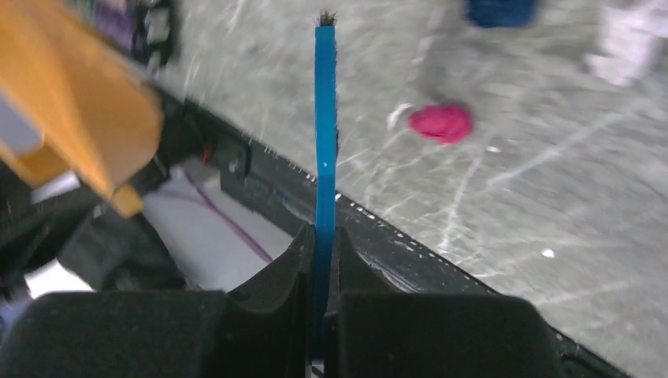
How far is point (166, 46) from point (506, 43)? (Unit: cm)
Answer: approx. 36.5 cm
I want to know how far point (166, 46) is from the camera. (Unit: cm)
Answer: approx. 39.9 cm
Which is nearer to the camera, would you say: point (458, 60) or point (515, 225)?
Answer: point (458, 60)
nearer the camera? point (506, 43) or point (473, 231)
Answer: point (506, 43)
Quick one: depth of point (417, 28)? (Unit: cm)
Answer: approx. 25.6 cm
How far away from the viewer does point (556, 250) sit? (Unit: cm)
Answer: approx. 28.8 cm
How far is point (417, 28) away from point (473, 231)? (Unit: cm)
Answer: approx. 18.7 cm
